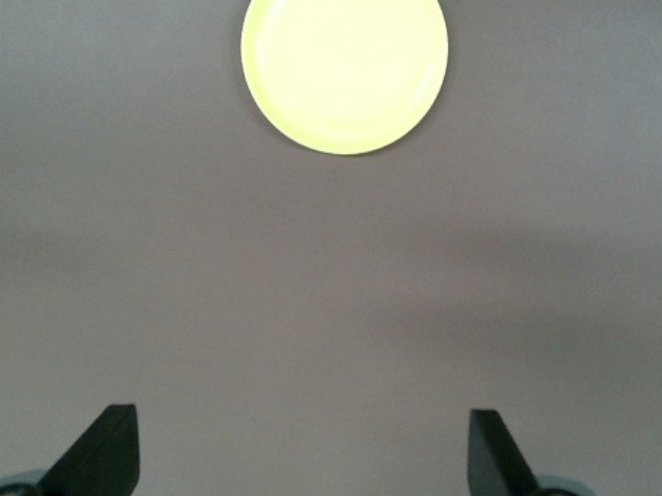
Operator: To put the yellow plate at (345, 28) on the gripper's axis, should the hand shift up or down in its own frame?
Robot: Up.
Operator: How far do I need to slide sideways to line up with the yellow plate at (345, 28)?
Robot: 0.5in right.
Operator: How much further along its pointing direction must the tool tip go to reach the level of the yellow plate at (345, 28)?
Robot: Approx. 14.6in.
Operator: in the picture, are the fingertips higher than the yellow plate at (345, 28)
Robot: No.
